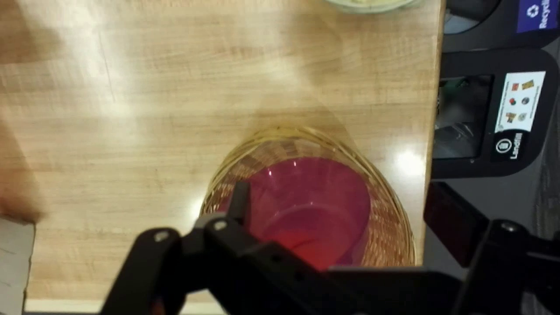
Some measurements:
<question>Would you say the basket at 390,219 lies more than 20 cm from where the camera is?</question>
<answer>Yes.</answer>
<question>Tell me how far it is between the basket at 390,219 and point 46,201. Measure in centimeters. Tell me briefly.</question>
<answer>Somewhere around 34.8 cm.</answer>
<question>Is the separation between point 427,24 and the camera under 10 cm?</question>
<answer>No.</answer>
